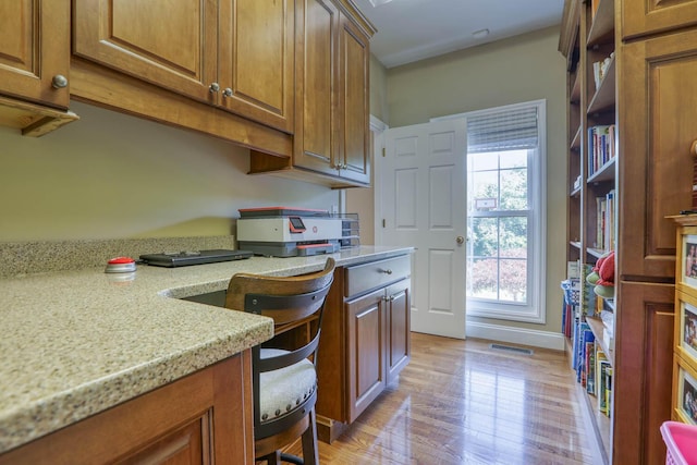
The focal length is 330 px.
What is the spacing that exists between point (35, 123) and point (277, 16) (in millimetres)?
1009

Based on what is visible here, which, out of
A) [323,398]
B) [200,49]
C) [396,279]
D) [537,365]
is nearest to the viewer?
[200,49]

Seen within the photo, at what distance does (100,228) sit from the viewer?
1.19 meters

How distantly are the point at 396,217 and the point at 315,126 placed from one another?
5.41ft

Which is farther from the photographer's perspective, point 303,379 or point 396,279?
point 396,279

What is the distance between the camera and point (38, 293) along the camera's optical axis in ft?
2.37

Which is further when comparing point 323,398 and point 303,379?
point 323,398

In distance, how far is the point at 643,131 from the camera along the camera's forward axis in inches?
40.5

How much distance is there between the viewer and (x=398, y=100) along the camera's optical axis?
10.8 ft

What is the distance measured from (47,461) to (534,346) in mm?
3132

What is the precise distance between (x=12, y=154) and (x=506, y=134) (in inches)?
119

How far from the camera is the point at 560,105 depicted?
8.61 feet

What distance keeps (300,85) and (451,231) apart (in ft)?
6.16

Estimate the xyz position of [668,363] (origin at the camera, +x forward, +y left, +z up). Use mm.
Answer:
(989, -964, -394)

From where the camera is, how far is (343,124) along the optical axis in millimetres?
1947

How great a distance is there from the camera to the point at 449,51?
2982 mm

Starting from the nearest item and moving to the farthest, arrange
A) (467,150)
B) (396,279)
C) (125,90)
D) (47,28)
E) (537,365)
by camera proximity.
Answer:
(47,28), (125,90), (396,279), (537,365), (467,150)

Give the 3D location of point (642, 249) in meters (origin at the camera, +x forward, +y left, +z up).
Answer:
(1.03, -0.93, -0.05)

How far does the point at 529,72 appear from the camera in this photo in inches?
107

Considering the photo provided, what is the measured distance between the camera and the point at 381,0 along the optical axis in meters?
2.30

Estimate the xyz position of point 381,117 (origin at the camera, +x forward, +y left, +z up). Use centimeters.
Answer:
(323, -33, 114)

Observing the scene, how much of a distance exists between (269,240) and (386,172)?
1948 mm
